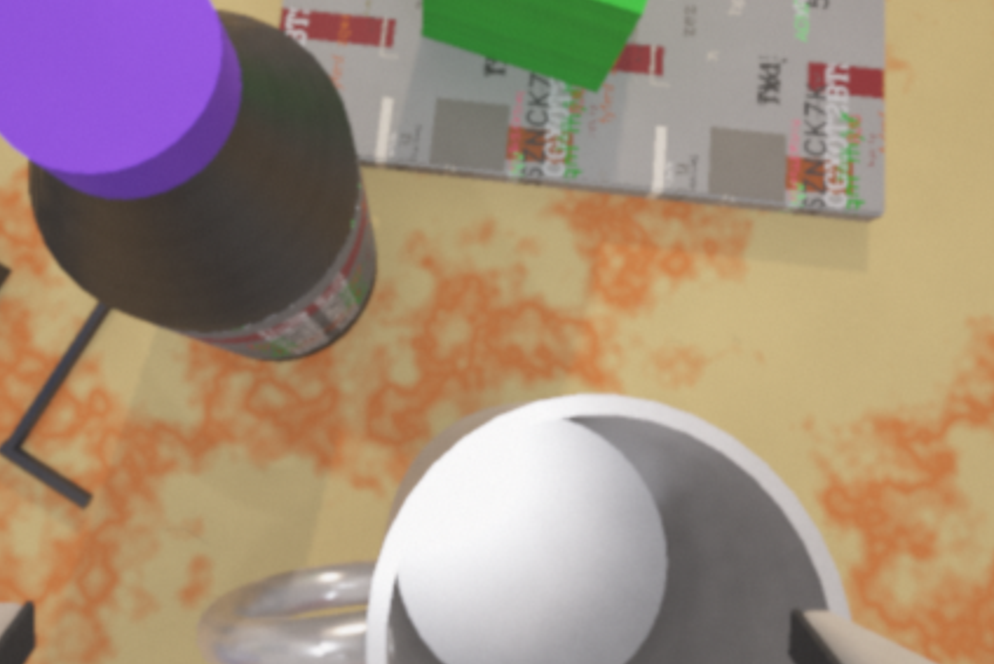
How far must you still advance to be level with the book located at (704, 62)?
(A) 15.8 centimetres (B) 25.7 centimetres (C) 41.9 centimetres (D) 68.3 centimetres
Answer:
A
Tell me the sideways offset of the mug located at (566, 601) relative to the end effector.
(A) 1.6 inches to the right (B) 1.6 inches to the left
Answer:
A
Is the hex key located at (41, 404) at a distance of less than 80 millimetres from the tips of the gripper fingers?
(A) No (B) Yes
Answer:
A
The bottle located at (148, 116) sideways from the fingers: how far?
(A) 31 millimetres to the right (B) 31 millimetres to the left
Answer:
B
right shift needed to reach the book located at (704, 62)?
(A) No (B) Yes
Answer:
B
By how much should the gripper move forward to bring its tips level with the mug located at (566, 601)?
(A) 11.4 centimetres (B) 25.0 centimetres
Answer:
A
